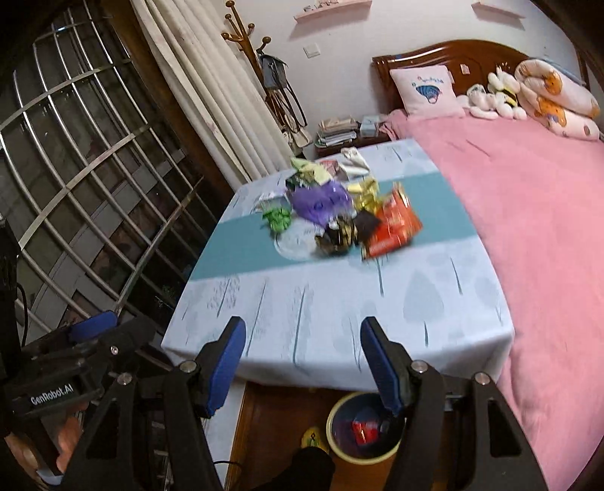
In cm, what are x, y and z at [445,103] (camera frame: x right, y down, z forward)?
(78.9, -86.2, 87.4)

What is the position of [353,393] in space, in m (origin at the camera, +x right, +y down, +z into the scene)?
(0.154, 0.405, 0.599)

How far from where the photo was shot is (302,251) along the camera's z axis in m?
0.44

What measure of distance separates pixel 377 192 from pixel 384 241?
0.571ft

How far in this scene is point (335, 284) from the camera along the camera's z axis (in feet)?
1.18

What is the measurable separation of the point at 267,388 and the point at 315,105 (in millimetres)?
1687

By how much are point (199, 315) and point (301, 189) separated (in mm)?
347

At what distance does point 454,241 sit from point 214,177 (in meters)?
0.99

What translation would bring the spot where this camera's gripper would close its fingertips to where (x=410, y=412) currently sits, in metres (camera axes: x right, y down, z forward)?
(0.035, 0.015, -0.070)

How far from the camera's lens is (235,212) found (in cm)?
68.6

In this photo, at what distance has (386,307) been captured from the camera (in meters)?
0.30

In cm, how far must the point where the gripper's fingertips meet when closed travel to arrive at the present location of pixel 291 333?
21.6

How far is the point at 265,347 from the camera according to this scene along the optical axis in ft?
1.09

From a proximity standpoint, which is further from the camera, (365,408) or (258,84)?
(258,84)

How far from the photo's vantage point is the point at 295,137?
1176 mm

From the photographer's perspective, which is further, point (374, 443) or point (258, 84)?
point (258, 84)

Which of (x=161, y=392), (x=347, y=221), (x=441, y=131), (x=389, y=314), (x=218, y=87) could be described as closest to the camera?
(x=161, y=392)

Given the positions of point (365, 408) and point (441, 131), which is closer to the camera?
point (365, 408)

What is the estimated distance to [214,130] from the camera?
76.5 cm

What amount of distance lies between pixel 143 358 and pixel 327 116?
167.1 centimetres

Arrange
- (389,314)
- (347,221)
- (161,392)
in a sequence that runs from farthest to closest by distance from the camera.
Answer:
(347,221) → (389,314) → (161,392)

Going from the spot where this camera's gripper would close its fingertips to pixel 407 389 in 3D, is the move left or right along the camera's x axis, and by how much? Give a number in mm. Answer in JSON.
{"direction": "right", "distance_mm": 37}

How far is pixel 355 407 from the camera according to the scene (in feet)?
2.19

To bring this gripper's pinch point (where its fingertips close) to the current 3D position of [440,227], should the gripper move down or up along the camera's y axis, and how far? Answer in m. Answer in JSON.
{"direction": "up", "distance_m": 0.090}

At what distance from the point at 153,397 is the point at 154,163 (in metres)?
0.95

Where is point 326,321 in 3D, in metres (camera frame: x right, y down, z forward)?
(0.034, 0.089, 0.324)

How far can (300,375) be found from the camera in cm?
34.1
